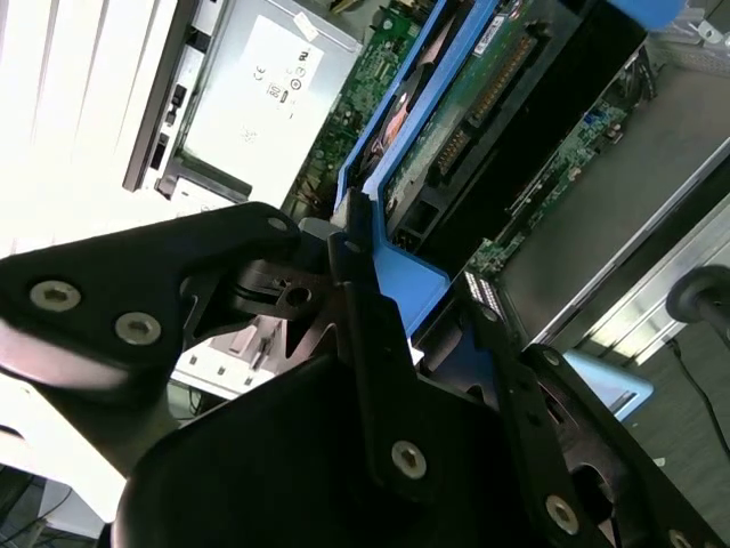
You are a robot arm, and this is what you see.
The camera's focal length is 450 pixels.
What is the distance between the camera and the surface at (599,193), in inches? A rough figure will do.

16 inches.

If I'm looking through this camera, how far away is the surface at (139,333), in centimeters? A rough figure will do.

7 centimeters.

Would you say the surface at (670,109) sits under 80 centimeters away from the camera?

Yes.

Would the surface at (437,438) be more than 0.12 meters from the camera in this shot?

No.

